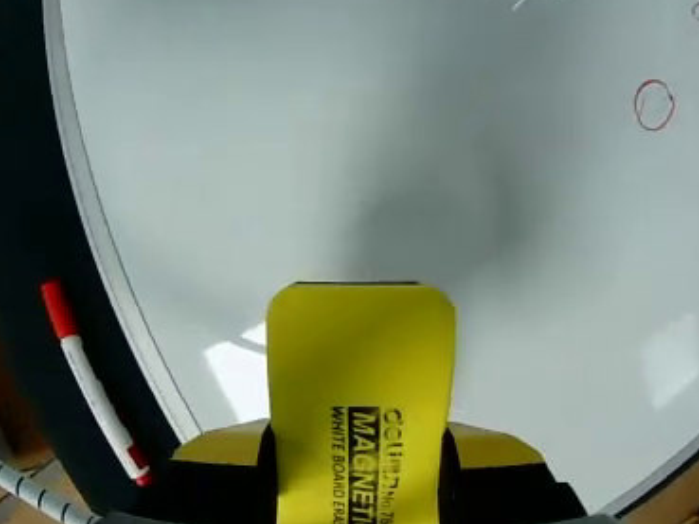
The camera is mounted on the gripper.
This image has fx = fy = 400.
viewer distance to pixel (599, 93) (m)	0.192
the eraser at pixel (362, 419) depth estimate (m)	0.091
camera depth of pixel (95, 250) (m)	0.202
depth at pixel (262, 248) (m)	0.200
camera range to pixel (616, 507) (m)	0.209
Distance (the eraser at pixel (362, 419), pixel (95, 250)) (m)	0.195
